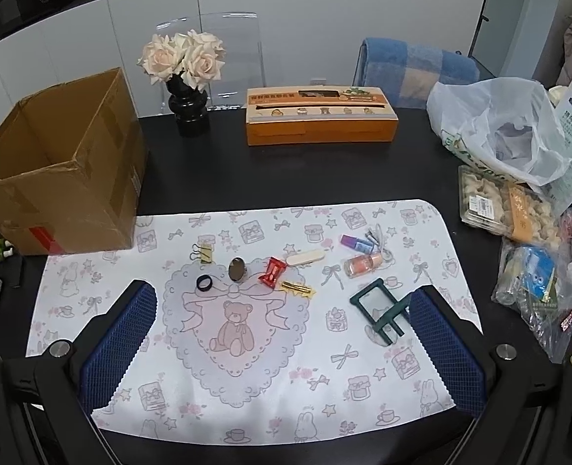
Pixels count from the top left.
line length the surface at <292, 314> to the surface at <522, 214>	51 cm
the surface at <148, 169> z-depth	61 cm
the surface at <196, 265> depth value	49 cm
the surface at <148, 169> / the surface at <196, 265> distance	27 cm
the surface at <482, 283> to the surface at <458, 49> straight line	147 cm
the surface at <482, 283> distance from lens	47 cm
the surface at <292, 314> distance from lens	45 cm
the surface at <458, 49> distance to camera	127 cm
